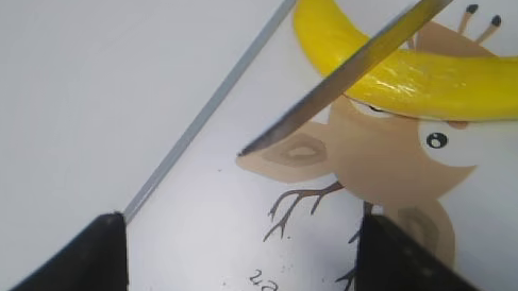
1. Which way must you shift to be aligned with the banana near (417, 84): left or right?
right
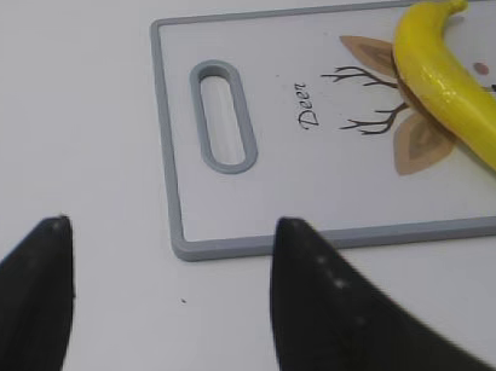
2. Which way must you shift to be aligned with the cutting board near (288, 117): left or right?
right
